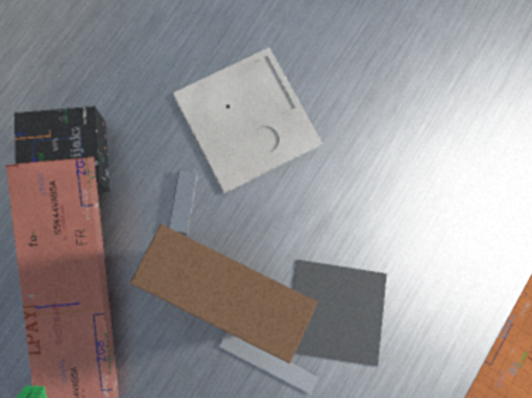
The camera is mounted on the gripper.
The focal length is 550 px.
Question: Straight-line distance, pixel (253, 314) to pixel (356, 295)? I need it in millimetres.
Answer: 255

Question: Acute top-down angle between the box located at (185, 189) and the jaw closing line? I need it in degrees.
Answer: 83

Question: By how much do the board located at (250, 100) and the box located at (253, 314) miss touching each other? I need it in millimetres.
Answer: 68

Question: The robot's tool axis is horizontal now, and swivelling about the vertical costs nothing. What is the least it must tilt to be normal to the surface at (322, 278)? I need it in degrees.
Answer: 90

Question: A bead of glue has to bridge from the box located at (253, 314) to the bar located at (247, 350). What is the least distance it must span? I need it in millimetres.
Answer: 13

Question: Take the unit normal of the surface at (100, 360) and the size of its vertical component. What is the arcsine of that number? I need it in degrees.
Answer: 75

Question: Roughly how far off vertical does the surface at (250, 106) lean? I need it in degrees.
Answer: 90

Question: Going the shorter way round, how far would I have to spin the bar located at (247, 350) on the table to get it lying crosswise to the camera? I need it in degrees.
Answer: 26

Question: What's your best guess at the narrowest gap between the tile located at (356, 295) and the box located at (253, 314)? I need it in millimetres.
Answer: 18

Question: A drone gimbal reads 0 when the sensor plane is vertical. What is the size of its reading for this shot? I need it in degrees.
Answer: 80

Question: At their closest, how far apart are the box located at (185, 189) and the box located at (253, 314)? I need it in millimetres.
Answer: 12

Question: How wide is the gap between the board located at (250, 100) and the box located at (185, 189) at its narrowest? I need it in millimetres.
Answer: 15

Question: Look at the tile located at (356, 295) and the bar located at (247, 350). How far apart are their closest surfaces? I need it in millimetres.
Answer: 6

